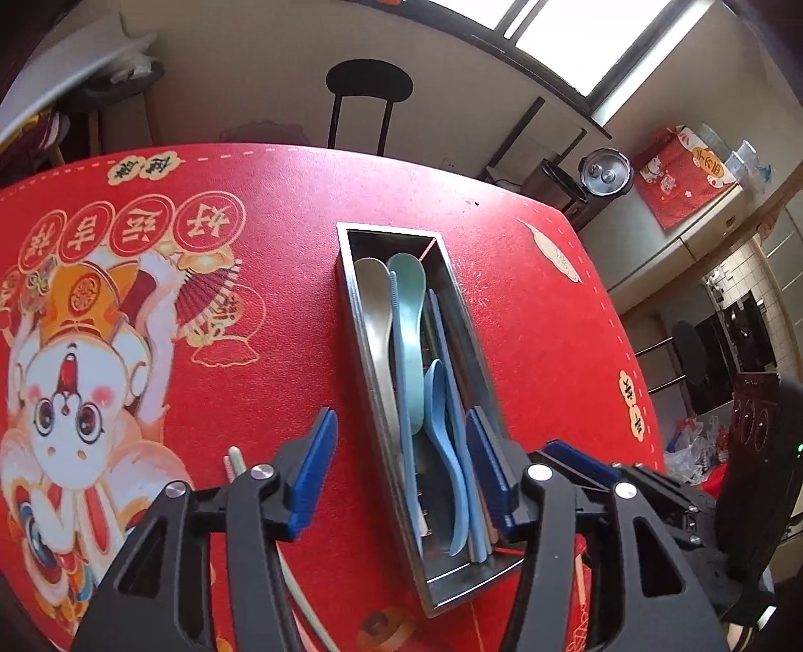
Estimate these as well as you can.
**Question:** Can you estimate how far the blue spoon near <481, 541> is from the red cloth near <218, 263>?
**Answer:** About 298 millimetres

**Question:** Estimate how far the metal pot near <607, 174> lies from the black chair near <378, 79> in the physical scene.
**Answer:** About 1102 millimetres

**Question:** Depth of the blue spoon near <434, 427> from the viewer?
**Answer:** About 209 millimetres

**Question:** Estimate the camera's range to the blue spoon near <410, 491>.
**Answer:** About 179 millimetres

